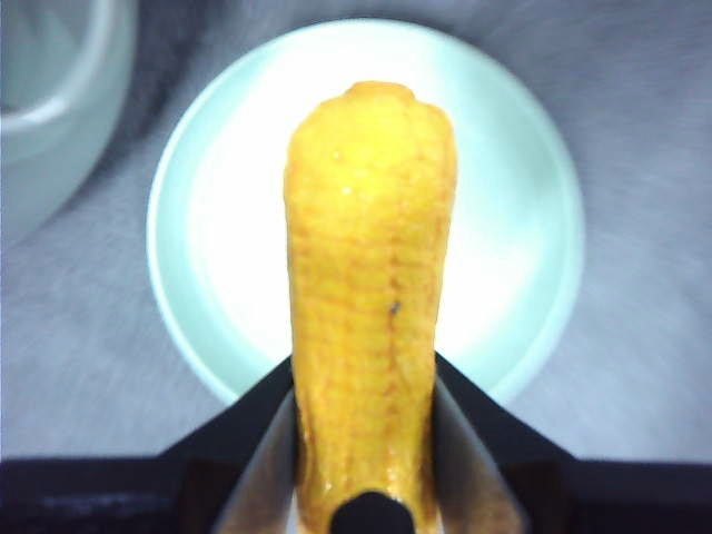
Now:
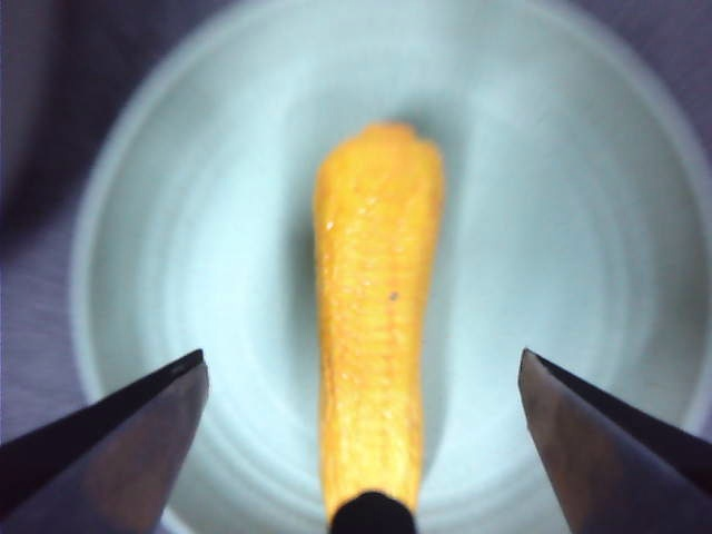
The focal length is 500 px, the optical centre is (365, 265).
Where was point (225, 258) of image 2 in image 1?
[242, 211]
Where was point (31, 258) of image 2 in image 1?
[101, 203]
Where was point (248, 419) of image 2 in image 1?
[258, 319]
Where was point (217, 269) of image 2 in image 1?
[237, 218]
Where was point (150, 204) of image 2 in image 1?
[192, 174]
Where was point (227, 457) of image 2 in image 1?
[244, 342]
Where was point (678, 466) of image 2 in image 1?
on the gripper
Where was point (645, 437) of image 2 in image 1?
on the gripper
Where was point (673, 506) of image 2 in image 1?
on the gripper
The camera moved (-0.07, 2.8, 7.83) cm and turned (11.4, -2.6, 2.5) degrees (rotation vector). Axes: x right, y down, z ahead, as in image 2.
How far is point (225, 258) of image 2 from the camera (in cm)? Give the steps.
Same point in image 1: (242, 211)
Lens distortion: small
Without the rotation = (242, 211) rotated by (-11.4, 2.6, -2.5) degrees = (266, 316)
Shift in y = 316 - 258 = 58 px
Pixels from centre = 316 - 265 = 51 px
Depth = (focal length * move down - pixels from centre * move ahead) / shift = (500 * 2.8 - 51 * 7.83) / 58 = (1400 - 399.33) / 58 = 1000.67 / 58 = 17.3 cm
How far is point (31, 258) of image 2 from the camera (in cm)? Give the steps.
Same point in image 1: (101, 203)
Lens distortion: small
Without the rotation = (101, 203) rotated by (-11.4, 2.6, -2.5) degrees = (130, 314)
Shift in x = 130 - 31 = 99 px
Pixels from centre = 130 - 365 = -235 px
Depth = (focal length * move right - pixels from centre * move ahead) / shift = (500 * (-0.07) - (-235) * 7.83) / 99 = (-35 - (-1840.05)) / 99 = 1805.05 / 99 = 18.2 cm
